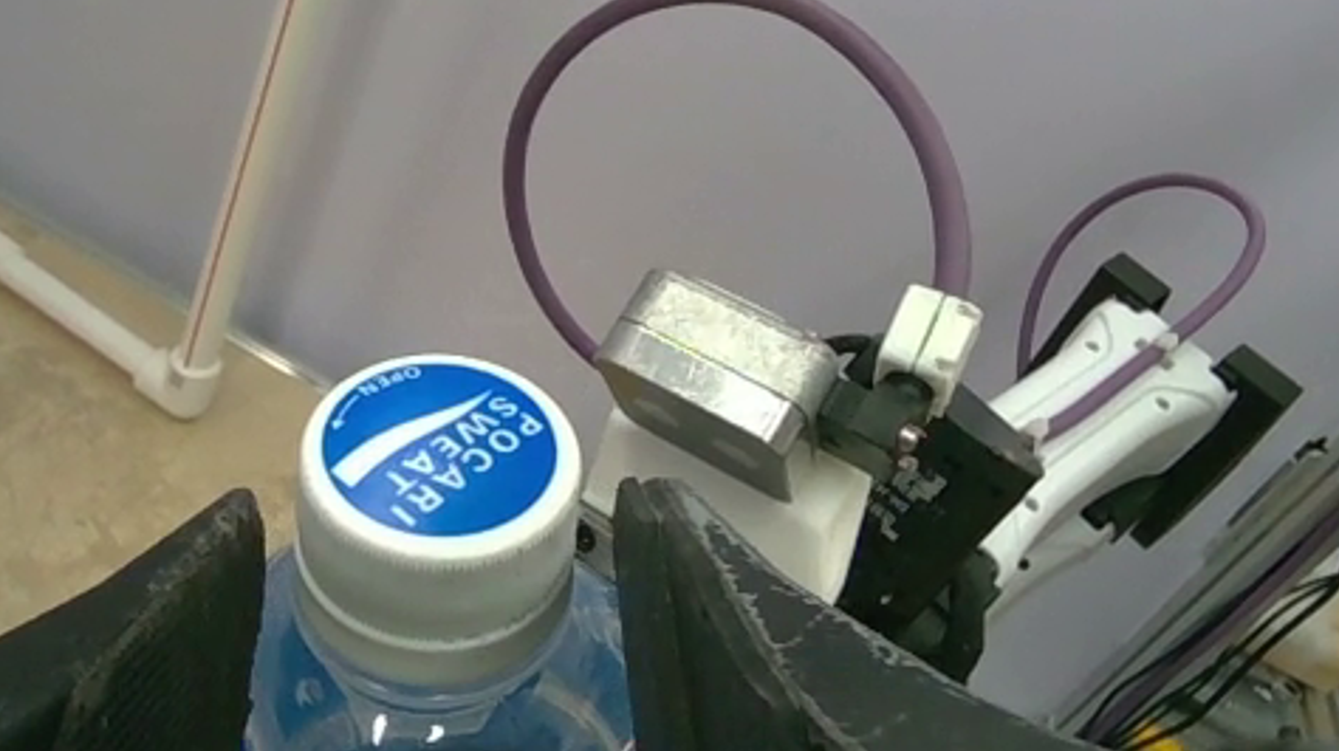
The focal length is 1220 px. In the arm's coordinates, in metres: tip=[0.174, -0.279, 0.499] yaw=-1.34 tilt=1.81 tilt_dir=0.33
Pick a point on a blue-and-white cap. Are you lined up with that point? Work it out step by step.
Blue-and-white cap: at (439, 444)
Where the gripper would land if it went straight down: below the image
Gap right in the image ≈ -0.009 m
Gap up in the image ≈ -0.015 m, after correcting for the viewing angle (in raw pixels, the point is above the landing spot)
Image right, in the arm's axes = (cos(yaw), sin(yaw)) = (cos(-1.34), sin(-1.34)) = (0.229, -0.973)
Image up, in the arm's axes = (-sin(yaw), cos(yaw)) = (0.973, 0.229)
Move = gap right × image right + gap up × image up = -0.009 × (0.229, -0.973) + (-0.015) × (0.973, 0.229) = (-0.017, 0.005) m
Target = tip + move = (0.174, -0.279) + (-0.017, 0.005) = (0.157, -0.274) m
Distance to move = √((-0.017)² + 0.005²) = 0.018 m
Lined up (within 0.02 m)? 0.018 < 0.02, so yes
